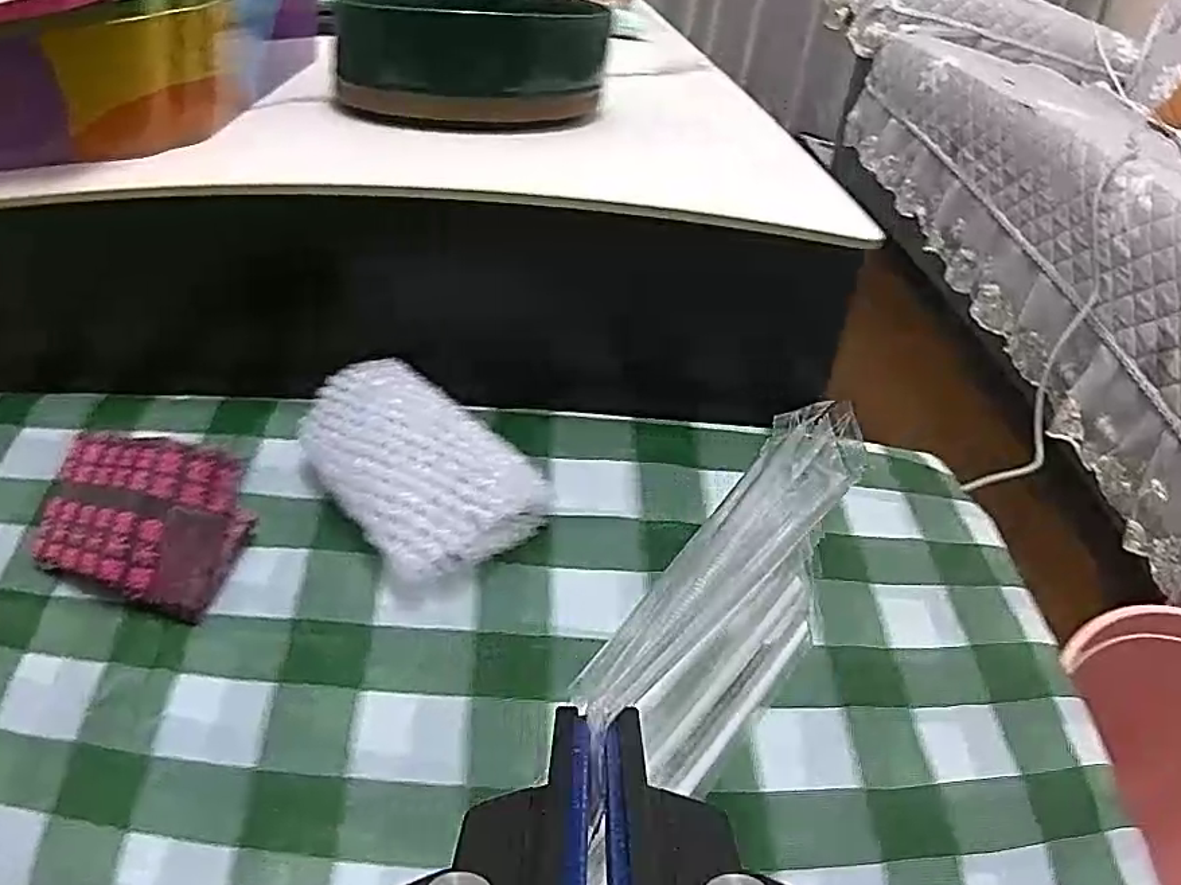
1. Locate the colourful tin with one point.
(62,66)
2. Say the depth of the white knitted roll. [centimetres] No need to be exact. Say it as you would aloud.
twenty-seven centimetres
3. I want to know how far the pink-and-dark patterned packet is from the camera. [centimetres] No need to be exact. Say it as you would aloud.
twenty-four centimetres
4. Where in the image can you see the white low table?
(331,187)
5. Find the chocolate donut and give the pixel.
not in this picture
